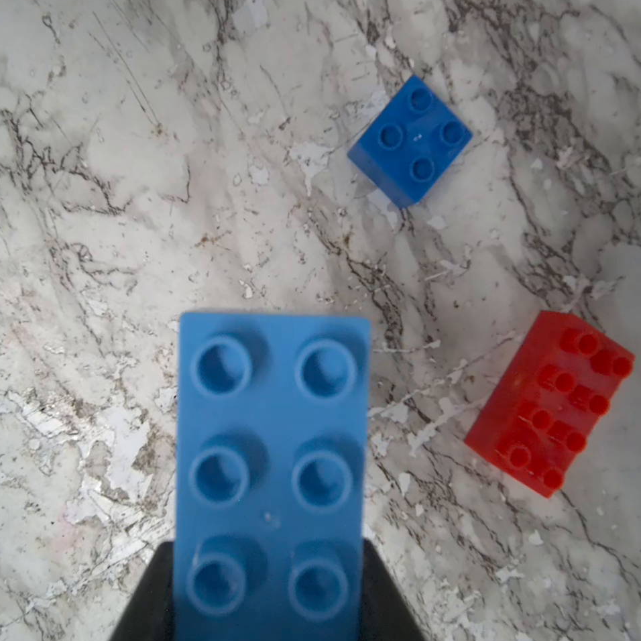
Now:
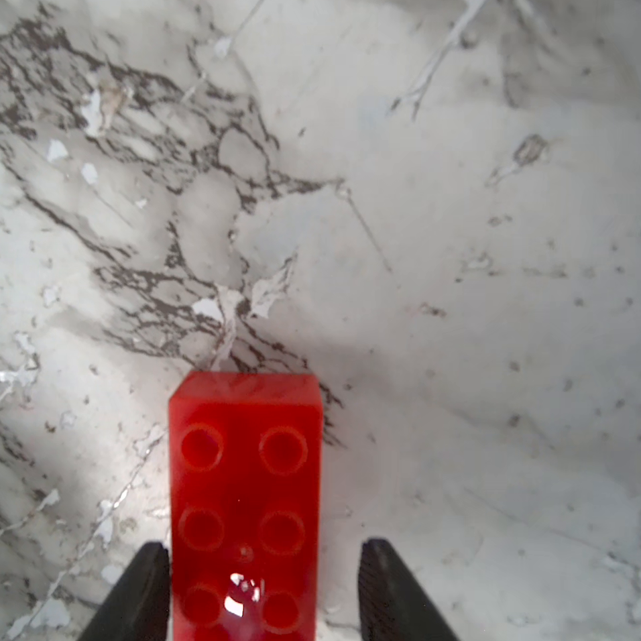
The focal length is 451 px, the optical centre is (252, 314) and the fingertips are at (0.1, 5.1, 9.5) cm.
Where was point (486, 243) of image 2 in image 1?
out of view
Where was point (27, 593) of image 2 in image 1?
[391, 392]
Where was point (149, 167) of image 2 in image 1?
[578, 197]
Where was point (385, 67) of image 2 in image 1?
out of view
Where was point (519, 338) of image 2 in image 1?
out of view
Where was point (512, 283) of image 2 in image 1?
out of view
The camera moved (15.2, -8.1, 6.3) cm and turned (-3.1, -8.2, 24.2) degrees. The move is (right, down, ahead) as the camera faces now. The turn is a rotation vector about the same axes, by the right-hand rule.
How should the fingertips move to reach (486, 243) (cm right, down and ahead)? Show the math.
Match in image 1: out of view, so can't triangulate
Depth by eye ≈ 10.1 cm
Right of the camera = (x - centre x) · depth / focal length = (486 - 252) · 10.1 / 451 = 5.2 cm
Down from the camera = (y - centre y) · depth / focal length = (243 - 314) · 10.1 / 451 = -1.6 cm
Offset = (right, down, depth) - fingertips = (5.2, -1.6, 10.1) - (0.1, 5.1, 9.5) = (5.1, -6.7, 0.6) cm
Between the fingers? no
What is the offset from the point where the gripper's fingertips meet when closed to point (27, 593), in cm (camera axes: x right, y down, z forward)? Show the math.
Match in image 1: (391, 392)
Lens distortion: small
With the camera's turn undone = (391, 392) rotated by (3.1, 8.2, -24.2) degrees = (479, 291)
Disparity in x = 479 - 27 = 452 px
Pixels from centre = 479 - 252 = 227 px
Depth = (focal length · move right - pixels from centre · move ahead) / disparity = (451 · 15.2 - 227 · 6.3) / 452 = (6855.2 - 1430.1) / 452 = 5425.1 / 452 = 12.0 cm
Right of the camera ≈ -6.0 cm
Down from the camera ≈ 6.9 cm
Offset = (right, down, depth) - fingertips = (-6.0, 6.9, 12.0) - (0.1, 5.1, 9.5) = (-6.1, 1.8, 2.5) cm
Between the fingers? no
